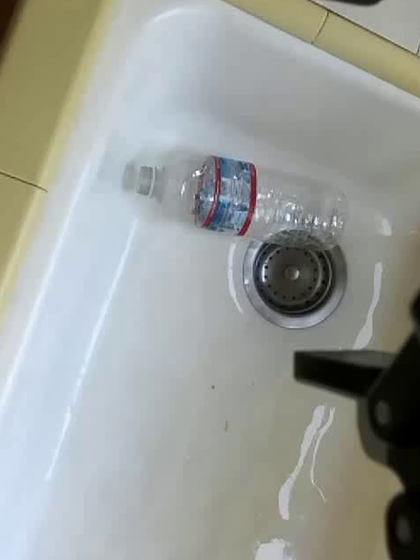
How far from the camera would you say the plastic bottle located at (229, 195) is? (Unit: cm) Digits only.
57.3

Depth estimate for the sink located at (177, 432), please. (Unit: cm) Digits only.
60.9

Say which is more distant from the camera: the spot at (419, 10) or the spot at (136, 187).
spot at (136, 187)

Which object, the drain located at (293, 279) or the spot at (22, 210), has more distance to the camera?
drain located at (293, 279)

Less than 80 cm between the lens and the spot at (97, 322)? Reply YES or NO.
YES

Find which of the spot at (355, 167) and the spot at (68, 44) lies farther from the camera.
spot at (355, 167)

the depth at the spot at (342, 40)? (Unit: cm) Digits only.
49.1

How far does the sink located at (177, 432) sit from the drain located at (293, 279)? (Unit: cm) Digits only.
18.7

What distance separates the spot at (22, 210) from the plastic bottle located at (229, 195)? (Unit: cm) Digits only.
20.1

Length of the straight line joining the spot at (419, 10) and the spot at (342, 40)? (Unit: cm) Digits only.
6.8

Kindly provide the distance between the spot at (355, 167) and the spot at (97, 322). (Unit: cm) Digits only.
28.3

